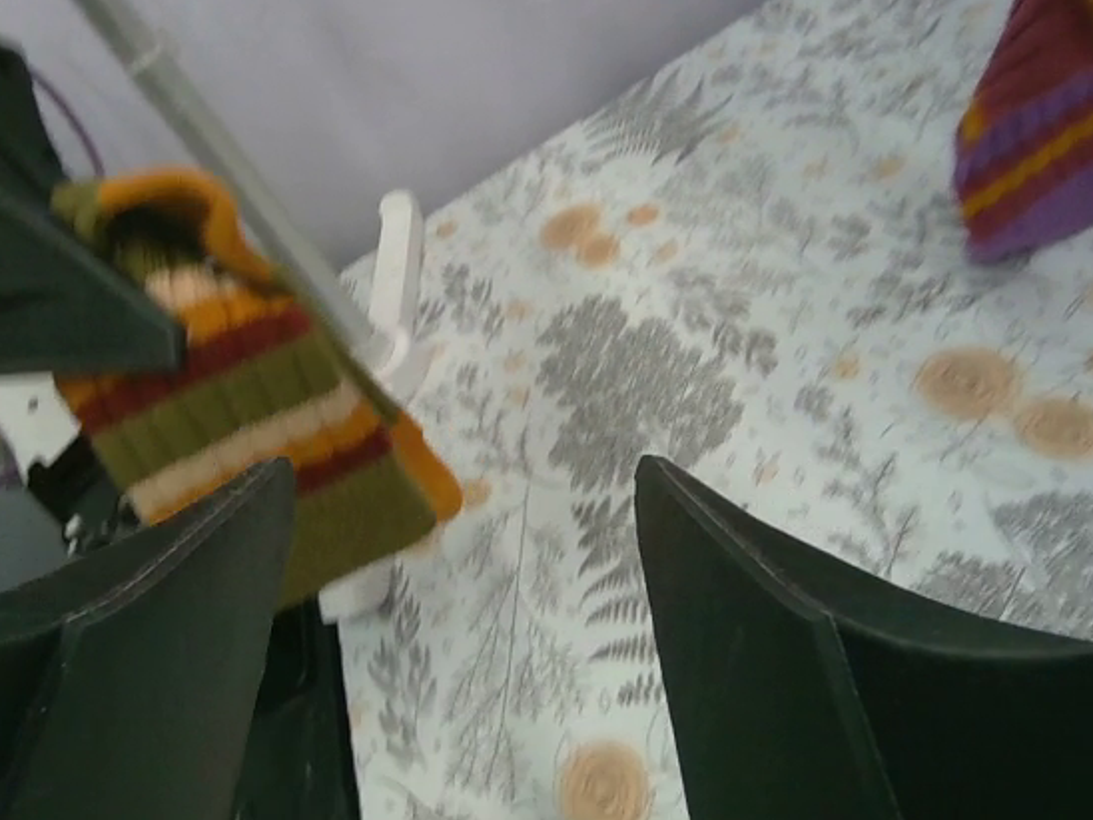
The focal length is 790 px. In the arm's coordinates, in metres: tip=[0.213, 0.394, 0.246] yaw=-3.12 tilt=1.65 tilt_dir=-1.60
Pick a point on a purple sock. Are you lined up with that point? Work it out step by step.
Purple sock: pixel (1044, 128)
Going straight down, the gripper lands at: (751, 805)
Error right in the picture ≈ 0.190 m
Error up in the picture ≈ 0.199 m
Picture right, in the arm's axes = (cos(yaw), sin(yaw)) = (cos(-3.12), sin(-3.12)) = (-1.000, -0.022)
Picture up, in the arm's axes = (-sin(yaw), cos(yaw)) = (0.022, -1.000)
Move = error right × picture right + error up × picture up = 0.190 × (-1.000, -0.022) + 0.199 × (0.022, -1.000) = (-0.186, -0.203) m
Goal = tip + move = (0.213, 0.394) + (-0.186, -0.203) = (0.027, 0.191) m
Length of the move = √((-0.186)² + (-0.203)²) = 0.275 m
Lined up (within 0.02 m)? 0.275 ≥ 0.02, so no
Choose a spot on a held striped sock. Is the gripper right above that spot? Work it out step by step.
Held striped sock: pixel (262, 417)
Going straight down, the gripper lands at: (751, 805)
Error right in the picture ≈ -0.067 m
Error up in the picture ≈ 0.051 m
Picture right, in the arm's axes = (cos(yaw), sin(yaw)) = (cos(-3.12), sin(-3.12)) = (-1.000, -0.022)
Picture up, in the arm's axes = (-sin(yaw), cos(yaw)) = (0.022, -1.000)
Move = error right × picture right + error up × picture up = -0.067 × (-1.000, -0.022) + 0.051 × (0.022, -1.000) = (0.068, -0.050) m
Goal = tip + move = (0.213, 0.394) + (0.068, -0.050) = (0.281, 0.344) m
Length of the move = √(0.068² + (-0.050)²) = 0.084 m
Lined up (within 0.02 m)? 0.084 ≥ 0.02, so no
